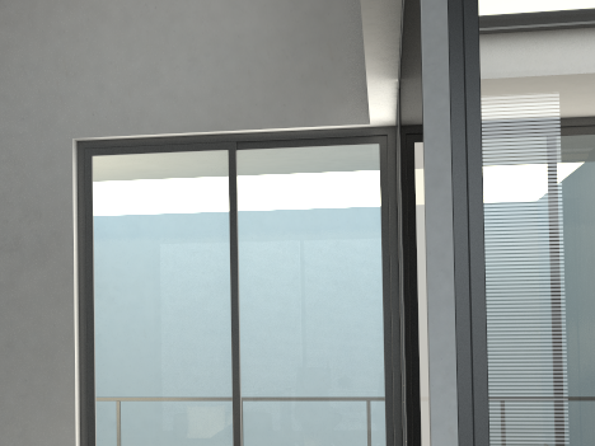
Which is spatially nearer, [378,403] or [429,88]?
[429,88]

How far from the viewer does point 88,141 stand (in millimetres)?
7135

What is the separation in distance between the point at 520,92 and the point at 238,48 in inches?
191

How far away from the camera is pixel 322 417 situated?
22.7ft

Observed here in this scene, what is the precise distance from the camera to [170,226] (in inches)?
278

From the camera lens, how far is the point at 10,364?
6.95 metres

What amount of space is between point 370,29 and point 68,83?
9.69 feet

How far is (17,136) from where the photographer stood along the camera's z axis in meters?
7.07

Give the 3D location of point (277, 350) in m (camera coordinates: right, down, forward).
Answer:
(-0.12, 0.78, 6.96)

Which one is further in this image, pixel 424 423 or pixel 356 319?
pixel 356 319

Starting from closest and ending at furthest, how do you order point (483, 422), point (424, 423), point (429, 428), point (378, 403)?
point (483, 422), point (429, 428), point (424, 423), point (378, 403)

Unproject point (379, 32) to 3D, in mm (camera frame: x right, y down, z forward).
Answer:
(328, -778, 4737)

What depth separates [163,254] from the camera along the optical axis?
23.1ft

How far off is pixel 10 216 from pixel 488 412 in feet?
17.3

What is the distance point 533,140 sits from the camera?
2.29 meters

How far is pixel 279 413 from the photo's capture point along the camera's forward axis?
6.92 m

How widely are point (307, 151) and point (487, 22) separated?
4743 millimetres

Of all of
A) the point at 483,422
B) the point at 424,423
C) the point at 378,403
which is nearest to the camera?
the point at 483,422

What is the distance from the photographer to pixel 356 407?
6893mm

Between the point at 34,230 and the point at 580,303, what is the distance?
17.2 ft

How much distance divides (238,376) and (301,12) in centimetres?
227

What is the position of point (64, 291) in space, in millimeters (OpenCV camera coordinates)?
(-1461, 429, 6965)

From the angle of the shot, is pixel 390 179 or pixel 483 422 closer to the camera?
pixel 483 422
